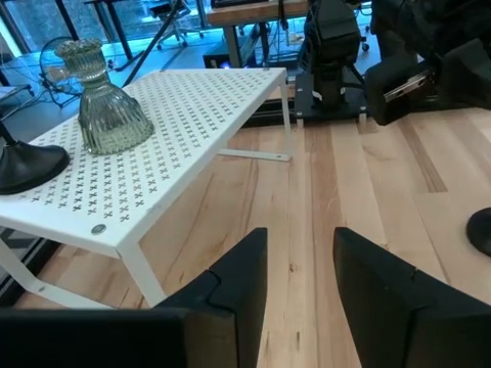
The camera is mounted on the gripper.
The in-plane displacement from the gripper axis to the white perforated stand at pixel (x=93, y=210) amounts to 14.2 centimetres left and 4.3 centimetres down.
